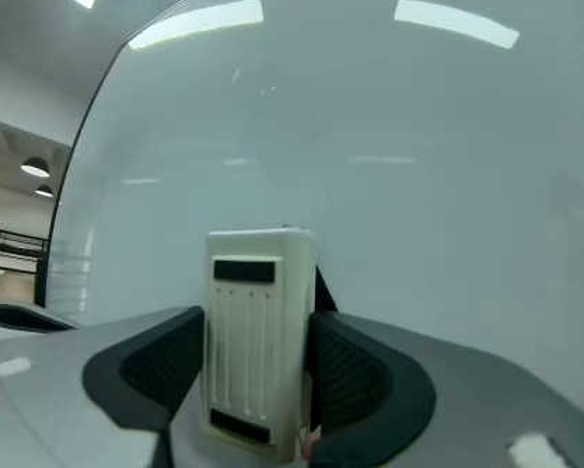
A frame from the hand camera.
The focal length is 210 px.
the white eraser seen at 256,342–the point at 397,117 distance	15.5 cm
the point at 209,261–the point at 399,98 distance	16.0 cm
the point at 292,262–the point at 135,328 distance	6.7 cm
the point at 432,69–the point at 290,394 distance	22.3 cm
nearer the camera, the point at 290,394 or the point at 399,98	the point at 290,394
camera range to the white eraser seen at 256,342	9.1 cm
